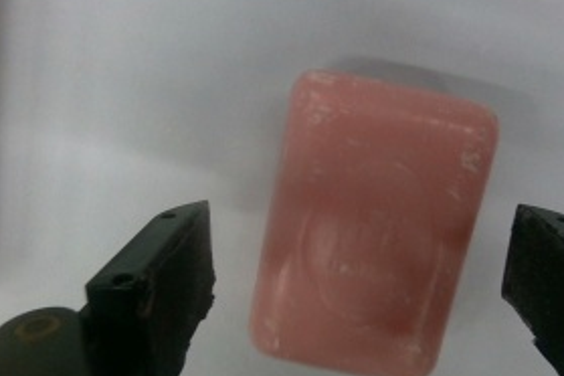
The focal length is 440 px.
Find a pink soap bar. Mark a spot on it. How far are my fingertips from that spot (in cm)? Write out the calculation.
Where the fingertips would meet: at (349, 237), depth ≈ 11.2 cm
Pink soap bar: at (389, 150), depth ≈ 10.4 cm
Forward = object depth - fingertip depth = 10.4 - 11.2 = -0.8 cm
Right of the fingertips ≈ 0.9 cm
Down from the fingertips ≈ -2.1 cm
Straight-line distance = √(forward² + right² + down²) = √((-0.8)² + 0.9² + (-2.1)²) = 2.4 cm
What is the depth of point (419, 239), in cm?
10.8
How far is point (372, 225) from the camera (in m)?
0.107
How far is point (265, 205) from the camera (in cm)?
13.7
